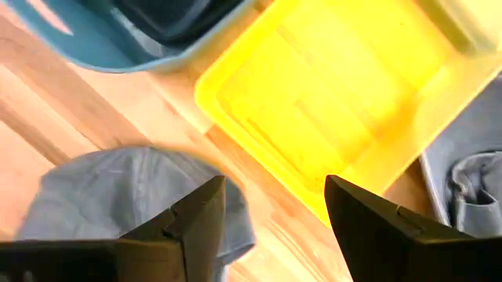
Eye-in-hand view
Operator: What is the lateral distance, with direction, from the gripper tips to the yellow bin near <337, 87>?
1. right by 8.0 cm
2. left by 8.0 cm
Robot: 1.
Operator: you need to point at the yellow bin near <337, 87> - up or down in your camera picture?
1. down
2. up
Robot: 2.
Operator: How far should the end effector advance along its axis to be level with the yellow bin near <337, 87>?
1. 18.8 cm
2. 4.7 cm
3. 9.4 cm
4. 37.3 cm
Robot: 1.
